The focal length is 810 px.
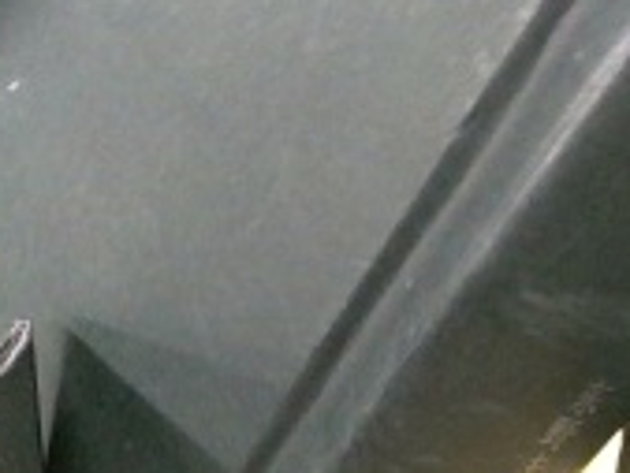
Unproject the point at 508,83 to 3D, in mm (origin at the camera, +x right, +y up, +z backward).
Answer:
(14, 11, -60)

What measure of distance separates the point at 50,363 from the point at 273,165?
3.6 cm

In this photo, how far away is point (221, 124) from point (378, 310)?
27 millimetres

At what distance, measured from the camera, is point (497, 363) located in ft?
0.21

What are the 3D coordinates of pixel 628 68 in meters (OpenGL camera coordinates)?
(0.021, 0.011, -0.056)

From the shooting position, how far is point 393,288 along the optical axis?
64 millimetres

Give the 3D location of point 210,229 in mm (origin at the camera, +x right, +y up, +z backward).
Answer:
(-10, 1, -73)

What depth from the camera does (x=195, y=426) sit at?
0.07 m

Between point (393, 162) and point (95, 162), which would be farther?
point (95, 162)

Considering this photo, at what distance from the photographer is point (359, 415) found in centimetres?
6.3

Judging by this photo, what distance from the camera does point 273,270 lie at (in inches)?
2.71

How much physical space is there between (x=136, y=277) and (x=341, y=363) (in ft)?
0.08

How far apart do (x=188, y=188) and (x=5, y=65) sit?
1.70 inches

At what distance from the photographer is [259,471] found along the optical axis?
0.07 m

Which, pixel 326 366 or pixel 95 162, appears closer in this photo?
pixel 326 366

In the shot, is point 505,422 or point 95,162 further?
point 95,162

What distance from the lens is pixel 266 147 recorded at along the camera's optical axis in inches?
2.86

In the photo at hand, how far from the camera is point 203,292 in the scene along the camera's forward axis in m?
0.07

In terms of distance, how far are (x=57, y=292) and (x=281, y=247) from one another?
3.1 cm

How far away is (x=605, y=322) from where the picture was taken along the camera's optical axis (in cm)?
6.5
